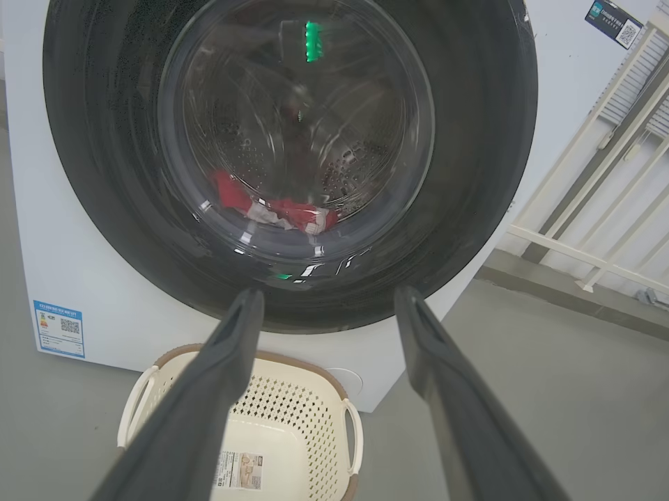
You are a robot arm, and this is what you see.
Question: Please verify whether the lens is less than 80 cm from pixel [621, 152]. Reply YES or NO.
Answer: NO

Question: Please verify whether the lens is less than 100 cm from pixel [58, 376]. Reply YES or NO.
Answer: YES

Question: Please verify whether the lens is less than 20 cm from pixel [127, 90]. Reply YES or NO.
Answer: NO

